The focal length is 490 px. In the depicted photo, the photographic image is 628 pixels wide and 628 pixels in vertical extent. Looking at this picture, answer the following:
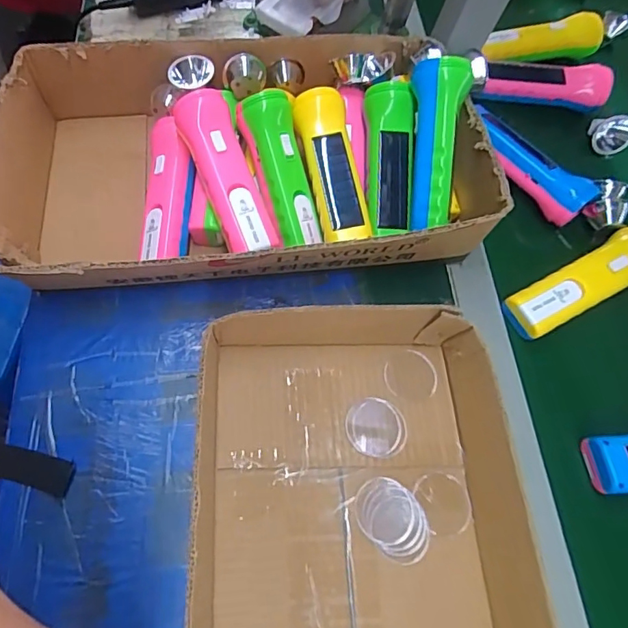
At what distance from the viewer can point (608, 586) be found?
934 millimetres

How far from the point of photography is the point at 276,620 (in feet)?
1.243

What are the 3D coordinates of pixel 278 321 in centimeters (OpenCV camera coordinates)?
(-3.0, 0.4, 39.7)

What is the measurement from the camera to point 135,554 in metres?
0.385

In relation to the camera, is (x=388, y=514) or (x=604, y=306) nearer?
(x=388, y=514)

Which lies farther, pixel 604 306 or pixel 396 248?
pixel 604 306

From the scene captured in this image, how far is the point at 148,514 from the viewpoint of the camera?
1.291ft

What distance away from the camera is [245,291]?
461 mm

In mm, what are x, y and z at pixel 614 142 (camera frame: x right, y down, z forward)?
(335, -197, 578)

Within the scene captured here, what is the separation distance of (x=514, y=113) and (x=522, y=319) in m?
0.296

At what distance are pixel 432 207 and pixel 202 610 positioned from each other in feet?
1.161

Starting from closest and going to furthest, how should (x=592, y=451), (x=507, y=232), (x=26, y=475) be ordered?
(x=26, y=475)
(x=592, y=451)
(x=507, y=232)

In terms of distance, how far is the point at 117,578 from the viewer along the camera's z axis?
1.239ft

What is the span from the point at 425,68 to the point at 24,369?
1.436ft

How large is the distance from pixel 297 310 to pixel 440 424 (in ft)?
0.502

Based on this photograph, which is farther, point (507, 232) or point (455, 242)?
point (507, 232)

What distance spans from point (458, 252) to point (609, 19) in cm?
42.1

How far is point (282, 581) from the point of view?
0.386 metres

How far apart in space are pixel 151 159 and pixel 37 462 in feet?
0.917

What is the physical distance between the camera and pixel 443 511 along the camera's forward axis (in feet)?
1.371

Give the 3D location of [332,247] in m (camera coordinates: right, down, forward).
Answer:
(0.013, -0.054, 0.393)

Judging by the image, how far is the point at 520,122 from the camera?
0.624 meters

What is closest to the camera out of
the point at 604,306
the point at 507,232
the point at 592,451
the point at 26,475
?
the point at 26,475
